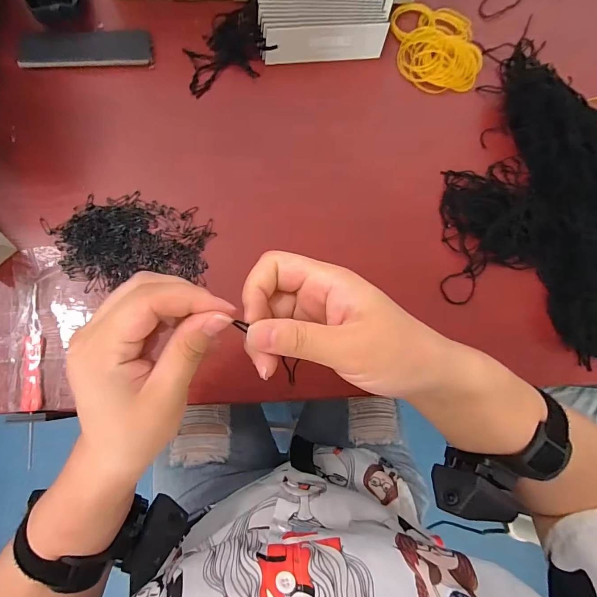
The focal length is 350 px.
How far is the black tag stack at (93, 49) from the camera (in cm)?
35.0
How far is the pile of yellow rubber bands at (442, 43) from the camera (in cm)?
38.0
